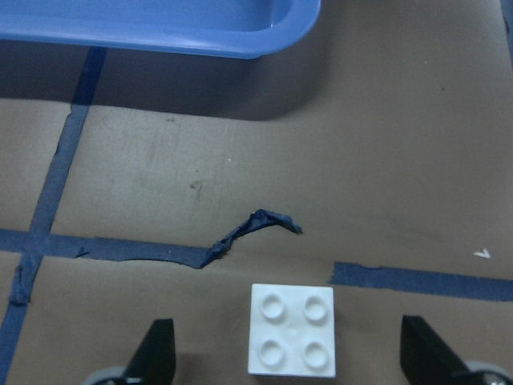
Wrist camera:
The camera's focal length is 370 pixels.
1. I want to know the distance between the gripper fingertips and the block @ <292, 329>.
Looks like 2.1 cm.
